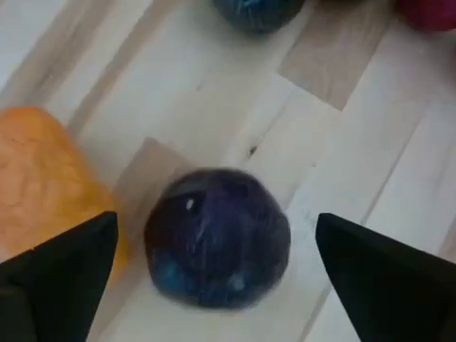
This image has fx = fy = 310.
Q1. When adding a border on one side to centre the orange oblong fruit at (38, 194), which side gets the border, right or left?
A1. Left.

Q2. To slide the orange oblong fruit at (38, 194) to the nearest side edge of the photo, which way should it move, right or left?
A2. Left.

